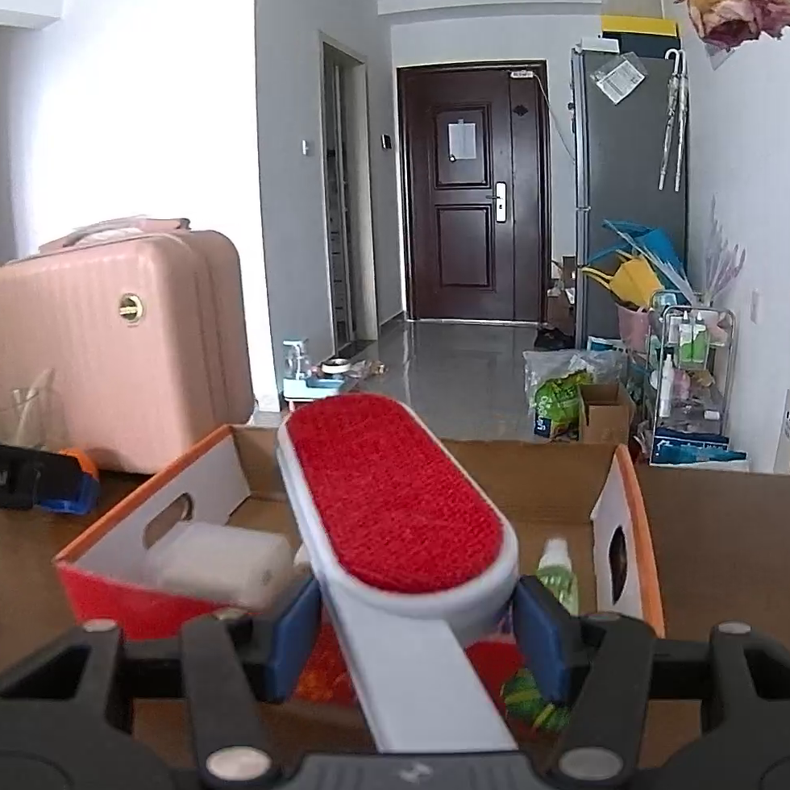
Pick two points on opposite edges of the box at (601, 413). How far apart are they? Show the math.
True span ~ 20.8 cm
Edges: (580, 413), (634, 413)
Span in pixels = 634 - 580 = 54 px
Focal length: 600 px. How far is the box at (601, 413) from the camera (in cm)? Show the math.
Depth = focal length * true span / span in pixels = 600 * 20.8 / 54 = 231.1 cm
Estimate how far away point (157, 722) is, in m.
0.289
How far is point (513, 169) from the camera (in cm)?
436.0
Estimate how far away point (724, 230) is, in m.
1.955
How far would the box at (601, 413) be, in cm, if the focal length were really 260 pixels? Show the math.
Depth = focal length * true span / span in pixels = 260 * 20.8 / 54 = 100.1 cm
